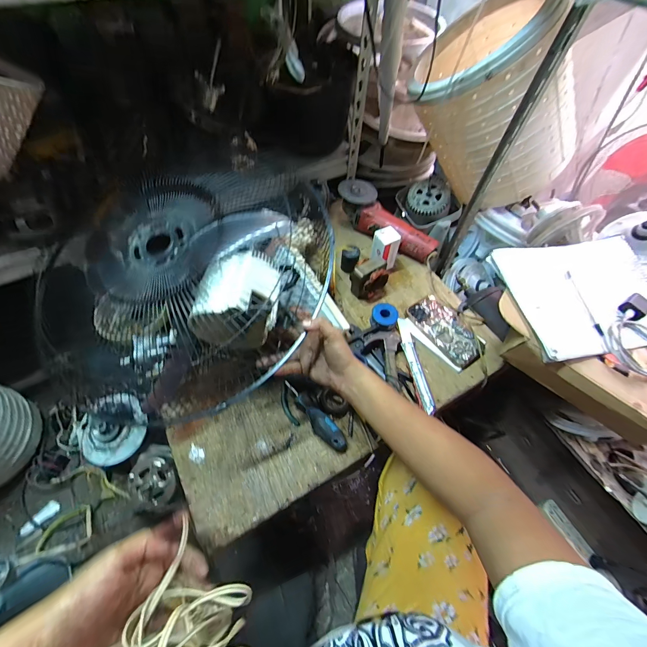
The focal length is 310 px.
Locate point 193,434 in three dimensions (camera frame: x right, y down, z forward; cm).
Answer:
(-22.2, 19.1, 53.3)

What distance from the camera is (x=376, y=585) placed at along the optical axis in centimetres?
45.8

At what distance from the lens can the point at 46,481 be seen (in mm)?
735

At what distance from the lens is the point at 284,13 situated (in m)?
0.51

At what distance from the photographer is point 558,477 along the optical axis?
26.71 inches

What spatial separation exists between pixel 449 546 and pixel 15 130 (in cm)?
80.2

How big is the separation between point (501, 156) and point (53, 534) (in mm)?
1228

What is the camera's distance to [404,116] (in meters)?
0.88

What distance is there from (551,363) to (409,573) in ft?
1.29

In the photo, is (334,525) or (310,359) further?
(334,525)

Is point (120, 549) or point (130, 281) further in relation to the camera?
point (130, 281)

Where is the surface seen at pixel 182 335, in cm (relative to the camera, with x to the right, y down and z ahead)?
(-23.8, 2.1, 52.7)

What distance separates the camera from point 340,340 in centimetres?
42.2

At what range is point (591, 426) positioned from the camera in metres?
0.63

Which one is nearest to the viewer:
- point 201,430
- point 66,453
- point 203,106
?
point 201,430

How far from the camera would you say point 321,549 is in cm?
71.0

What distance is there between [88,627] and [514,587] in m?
0.34

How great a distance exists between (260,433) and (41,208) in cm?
57.2

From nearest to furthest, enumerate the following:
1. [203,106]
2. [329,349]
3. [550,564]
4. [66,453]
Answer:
[550,564] < [329,349] < [203,106] < [66,453]

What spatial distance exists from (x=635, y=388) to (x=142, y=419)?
0.96 meters

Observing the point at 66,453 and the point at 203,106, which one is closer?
the point at 203,106

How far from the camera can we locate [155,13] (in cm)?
67.8

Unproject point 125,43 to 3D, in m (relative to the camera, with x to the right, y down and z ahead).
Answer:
(-0.435, -0.614, 0.682)
